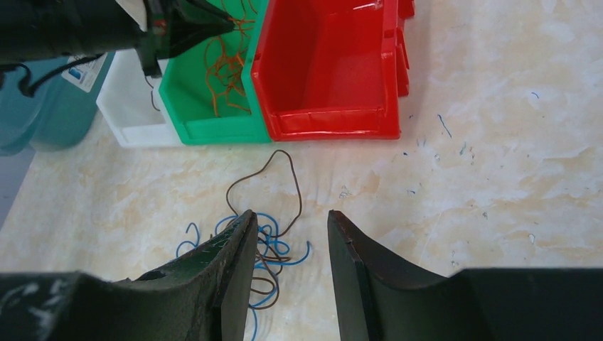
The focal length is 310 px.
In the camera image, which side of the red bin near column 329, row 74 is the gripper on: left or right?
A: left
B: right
A: left
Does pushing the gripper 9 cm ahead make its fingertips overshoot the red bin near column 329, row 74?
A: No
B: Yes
A: No
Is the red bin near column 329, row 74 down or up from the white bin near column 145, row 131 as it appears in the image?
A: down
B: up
B: up
